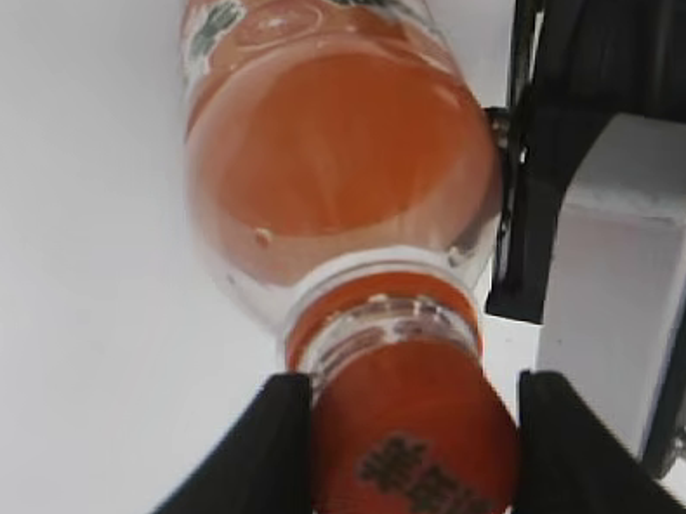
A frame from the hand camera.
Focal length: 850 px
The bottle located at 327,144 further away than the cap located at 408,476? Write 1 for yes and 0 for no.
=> 1
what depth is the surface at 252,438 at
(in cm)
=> 10.0
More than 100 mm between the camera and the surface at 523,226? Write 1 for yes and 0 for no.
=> 1
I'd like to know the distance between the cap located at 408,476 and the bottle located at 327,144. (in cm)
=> 5.9
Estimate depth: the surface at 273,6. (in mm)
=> 168
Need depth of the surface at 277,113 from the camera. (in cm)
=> 14.6
